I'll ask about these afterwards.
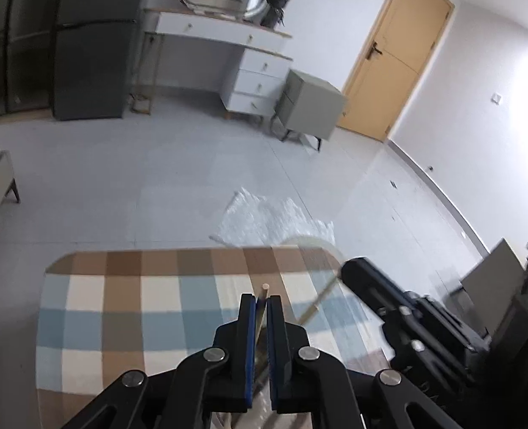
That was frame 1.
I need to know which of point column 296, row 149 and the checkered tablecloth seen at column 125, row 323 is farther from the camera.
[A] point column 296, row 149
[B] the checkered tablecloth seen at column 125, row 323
A
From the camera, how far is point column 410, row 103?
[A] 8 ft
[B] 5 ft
A
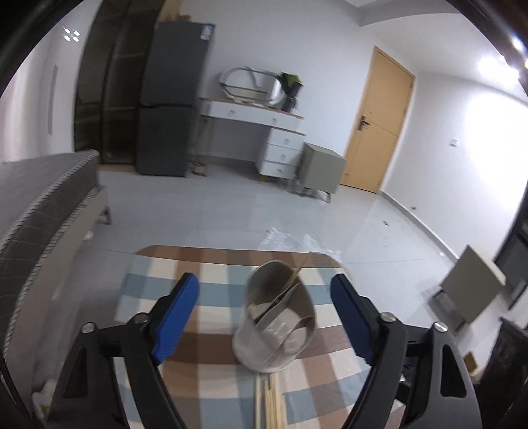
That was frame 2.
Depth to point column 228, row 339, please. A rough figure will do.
1 ft.
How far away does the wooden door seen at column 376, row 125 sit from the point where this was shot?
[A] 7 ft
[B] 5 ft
A
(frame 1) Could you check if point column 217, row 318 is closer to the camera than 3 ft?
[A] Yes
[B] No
A
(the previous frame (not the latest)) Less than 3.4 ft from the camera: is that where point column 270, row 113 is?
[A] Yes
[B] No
B
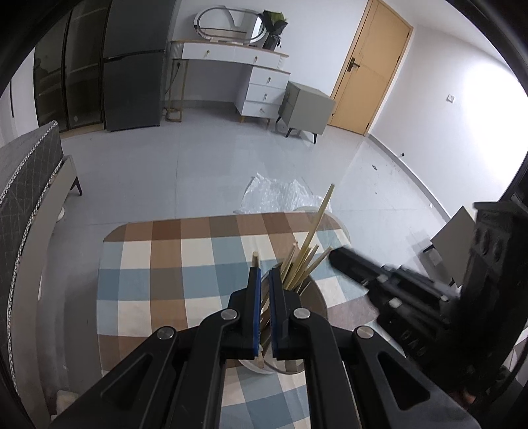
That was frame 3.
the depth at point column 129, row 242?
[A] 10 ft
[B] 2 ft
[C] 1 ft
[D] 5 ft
C
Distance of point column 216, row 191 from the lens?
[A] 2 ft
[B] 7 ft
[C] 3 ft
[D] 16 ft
C
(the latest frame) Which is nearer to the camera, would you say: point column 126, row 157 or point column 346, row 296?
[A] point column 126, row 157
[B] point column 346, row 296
B
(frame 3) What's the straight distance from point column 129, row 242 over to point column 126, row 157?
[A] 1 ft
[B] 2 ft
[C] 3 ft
C
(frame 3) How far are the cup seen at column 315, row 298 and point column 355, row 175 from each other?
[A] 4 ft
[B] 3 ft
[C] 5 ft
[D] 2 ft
C
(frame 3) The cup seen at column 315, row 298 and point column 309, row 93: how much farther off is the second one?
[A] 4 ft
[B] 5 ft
A
